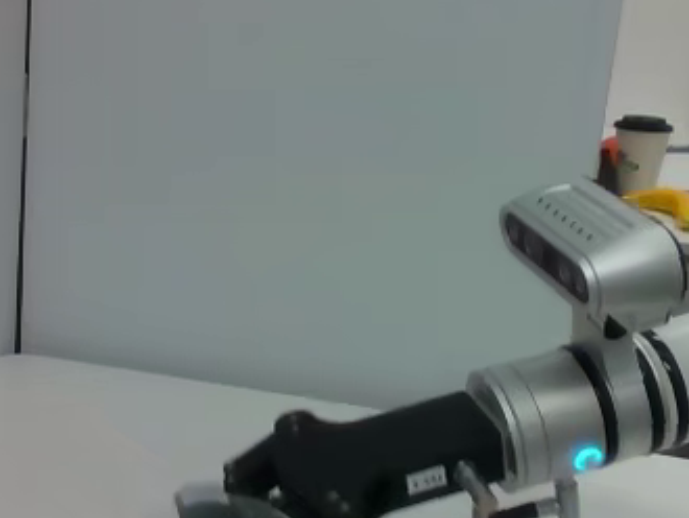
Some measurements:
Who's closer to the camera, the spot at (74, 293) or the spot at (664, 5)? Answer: The spot at (74, 293).
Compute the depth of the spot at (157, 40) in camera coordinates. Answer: Approx. 86.6cm.
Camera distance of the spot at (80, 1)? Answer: Approx. 87.0cm.
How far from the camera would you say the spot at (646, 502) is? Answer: Approx. 76.9cm.
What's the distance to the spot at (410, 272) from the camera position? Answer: Approx. 87.2cm.
